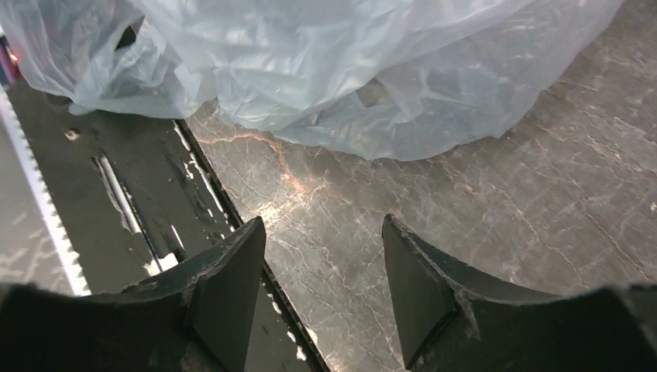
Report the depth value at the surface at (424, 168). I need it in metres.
Approximately 0.229 metres
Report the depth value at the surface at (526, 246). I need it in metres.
Approximately 0.210 metres
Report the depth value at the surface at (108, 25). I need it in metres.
Approximately 0.270 metres
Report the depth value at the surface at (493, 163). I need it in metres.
Approximately 0.223 metres
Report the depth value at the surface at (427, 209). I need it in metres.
Approximately 0.224 metres
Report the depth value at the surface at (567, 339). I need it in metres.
Approximately 0.041 metres
